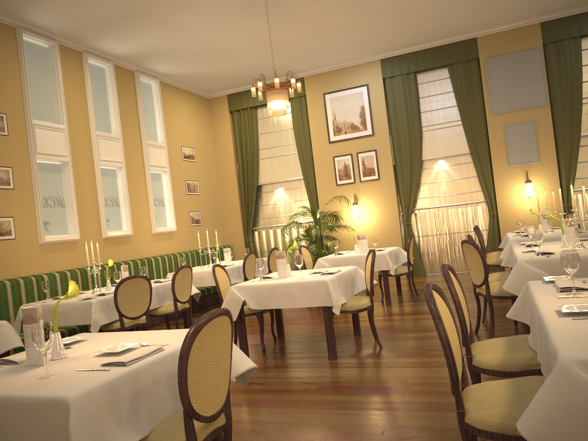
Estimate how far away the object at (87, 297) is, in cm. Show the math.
Opposite edges: (77, 298), (96, 297)
True span ~ 20.3 cm
Span in pixels = sqrt((96 - 77)**2 + (298 - 297)**2) = 19 px
Focal length ~ 510 px
Distance from the camera = focal length * true span / span in pixels = 510 * 20.3 / 19 = 544.9 cm
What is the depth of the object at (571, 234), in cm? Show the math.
Opposite edges: (567, 218), (573, 247)
True span ~ 28.9 cm
Span in pixels = sqrt((573 - 567)**2 + (247 - 218)**2) = 30 px
Distance from the camera = focal length * true span / span in pixels = 510 * 28.9 / 30 = 491.3 cm
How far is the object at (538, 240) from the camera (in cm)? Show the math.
Opposite edges: (538, 229), (538, 256)
True span ~ 23.3 cm
Span in pixels = 256 - 229 = 27 px
Distance from the camera = focal length * true span / span in pixels = 510 * 23.3 / 27 = 440.1 cm
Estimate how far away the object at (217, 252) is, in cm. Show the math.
Opposite edges: (217, 241), (216, 263)
True span ~ 38.5 cm
Span in pixels = sqrt((217 - 216)**2 + (263 - 241)**2) = 22 px
Distance from the camera = focal length * true span / span in pixels = 510 * 38.5 / 22 = 892.5 cm
